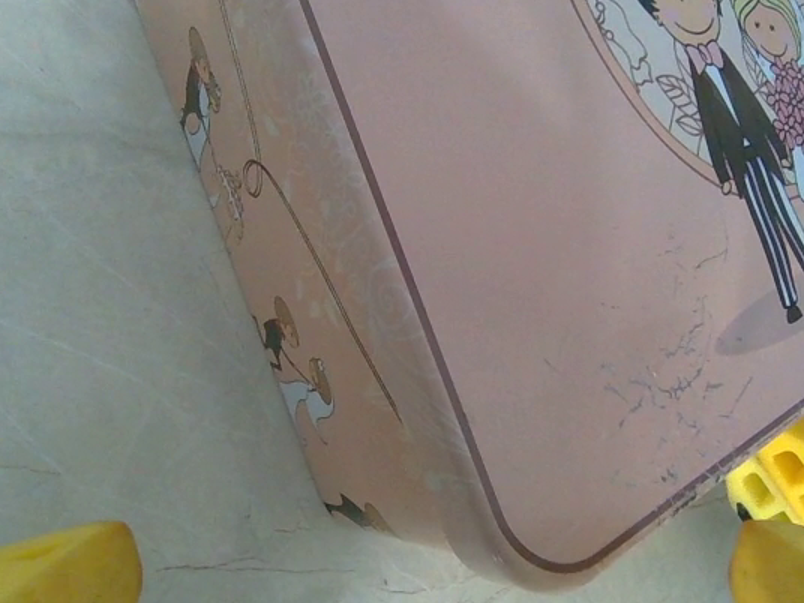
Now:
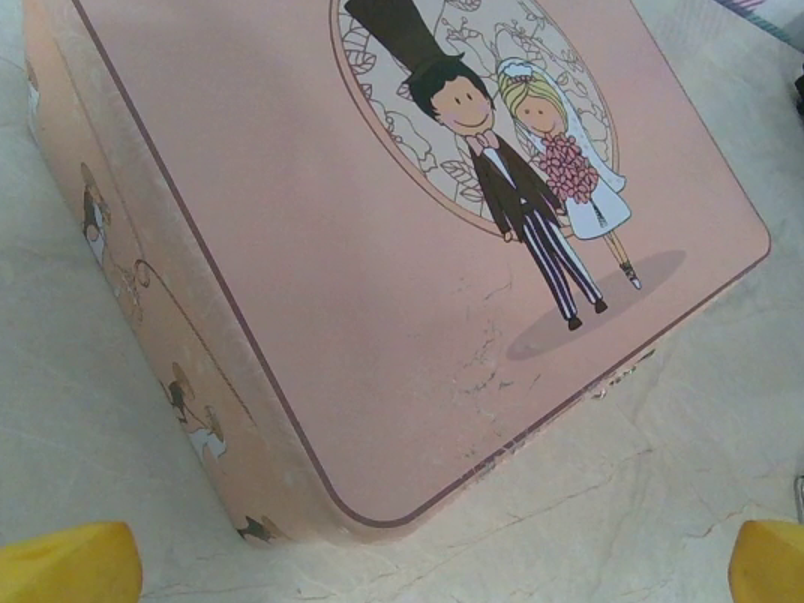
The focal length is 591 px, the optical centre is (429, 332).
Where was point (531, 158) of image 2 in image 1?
[758, 87]
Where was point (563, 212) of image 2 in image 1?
[789, 164]
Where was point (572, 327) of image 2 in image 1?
[791, 319]
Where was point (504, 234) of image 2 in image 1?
[723, 184]
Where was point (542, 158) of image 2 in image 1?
[770, 89]
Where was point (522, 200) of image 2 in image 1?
[745, 141]
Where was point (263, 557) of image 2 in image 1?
[348, 538]
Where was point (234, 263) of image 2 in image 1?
[396, 174]
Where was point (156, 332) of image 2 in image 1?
[260, 255]
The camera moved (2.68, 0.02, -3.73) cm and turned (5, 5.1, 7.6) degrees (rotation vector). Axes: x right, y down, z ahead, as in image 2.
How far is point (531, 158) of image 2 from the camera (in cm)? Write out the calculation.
Same point in image 1: (758, 87)
Lens distortion: small
Corrected for the turn = (758, 87) rotated by (-5, -5.1, -7.6) degrees = (654, 119)
Disparity in x = 654 - 531 = 123 px
Pixels from centre = 654 - 429 = 225 px
Depth = (focal length · move right - pixels from centre · move ahead) / disparity = (591 · 2.68 - 225 · (-3.73)) / 123 = (1583.88 - (-839.25)) / 123 = 2423.13 / 123 = 19.7 cm
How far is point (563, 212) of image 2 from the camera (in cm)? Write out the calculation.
Same point in image 1: (789, 164)
Lens distortion: small
Corrected for the turn = (789, 164) rotated by (-5, -5.1, -7.6) degrees = (693, 185)
Disparity in x = 693 - 563 = 130 px
Pixels from centre = 693 - 429 = 264 px
Depth = (focal length · move right - pixels from centre · move ahead) / disparity = (591 · 2.68 - 264 · (-3.73)) / 130 = (1583.88 - (-984.72)) / 130 = 2568.6 / 130 = 19.8 cm
